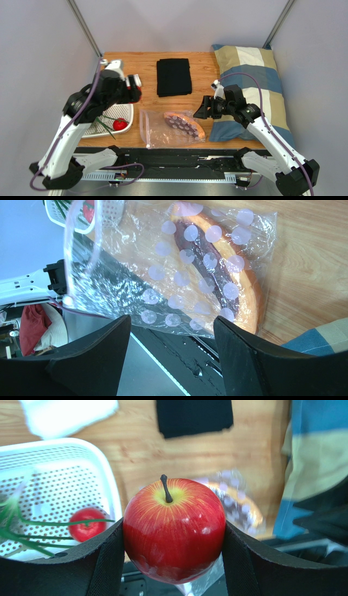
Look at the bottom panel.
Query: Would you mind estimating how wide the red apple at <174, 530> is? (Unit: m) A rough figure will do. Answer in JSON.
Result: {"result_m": 0.07}
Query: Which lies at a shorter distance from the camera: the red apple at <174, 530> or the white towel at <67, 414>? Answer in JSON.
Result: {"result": "red apple"}
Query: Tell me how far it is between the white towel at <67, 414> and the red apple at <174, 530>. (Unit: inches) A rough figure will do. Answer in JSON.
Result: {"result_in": 16}
